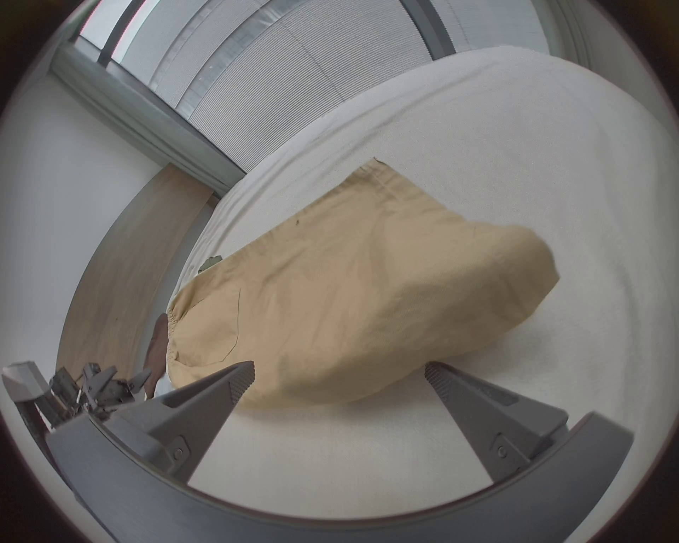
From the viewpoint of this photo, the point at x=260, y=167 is 82.0 cm away.
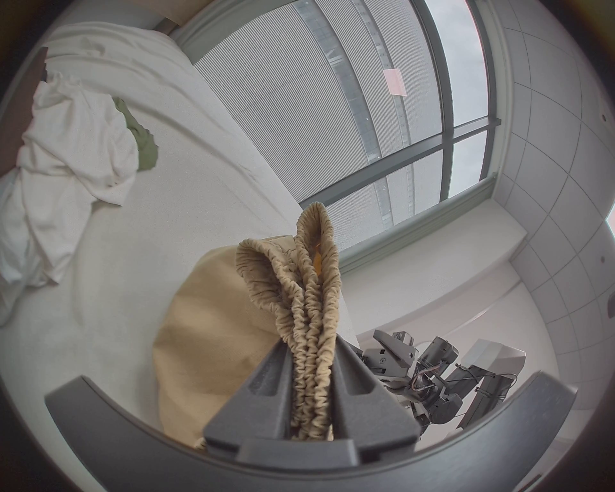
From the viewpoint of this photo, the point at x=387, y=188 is 142.7 cm away.
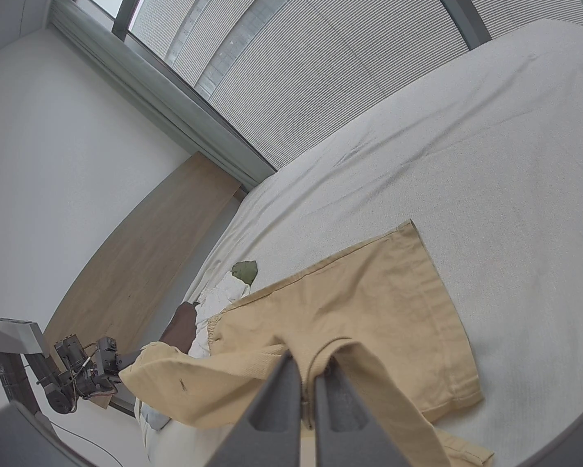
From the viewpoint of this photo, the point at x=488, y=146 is 23.8 cm away.
